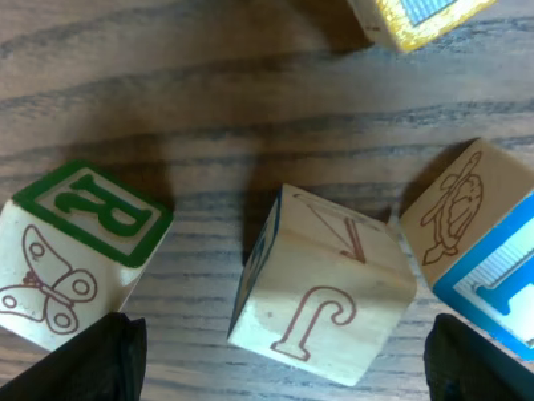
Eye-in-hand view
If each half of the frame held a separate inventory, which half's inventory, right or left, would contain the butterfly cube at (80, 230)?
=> left
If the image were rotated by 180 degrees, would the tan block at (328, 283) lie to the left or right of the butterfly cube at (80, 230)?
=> left
